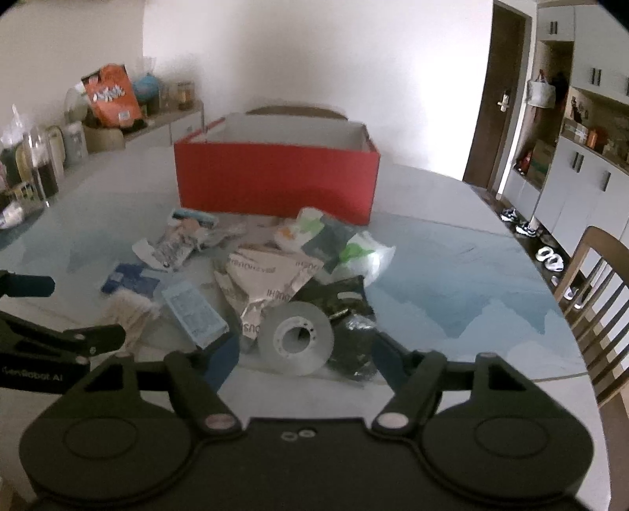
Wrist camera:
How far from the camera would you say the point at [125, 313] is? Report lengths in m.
0.223 metres.
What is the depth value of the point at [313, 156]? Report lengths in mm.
344 millimetres.
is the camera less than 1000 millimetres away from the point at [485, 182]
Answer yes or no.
No.
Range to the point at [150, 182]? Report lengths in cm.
50.2 centimetres.
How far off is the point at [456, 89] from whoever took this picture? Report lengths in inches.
38.9 inches.
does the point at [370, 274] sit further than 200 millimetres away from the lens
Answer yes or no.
Yes.
